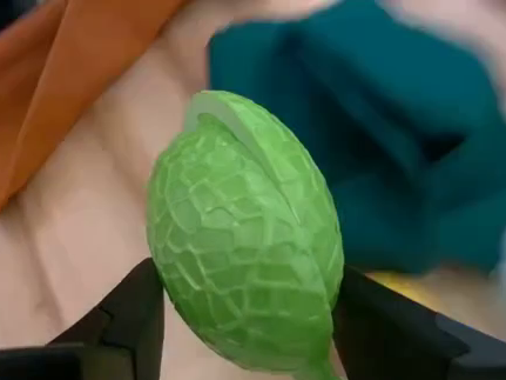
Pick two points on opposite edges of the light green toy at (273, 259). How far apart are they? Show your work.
Physical size ≈ 4.3 cm
Opposite edges: (165, 282), (341, 246)
Apparent size = √((341 - 165)² + (282 - 246)²) = 180 px
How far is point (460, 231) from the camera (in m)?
0.18
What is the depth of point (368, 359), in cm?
8.7
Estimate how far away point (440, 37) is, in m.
0.23
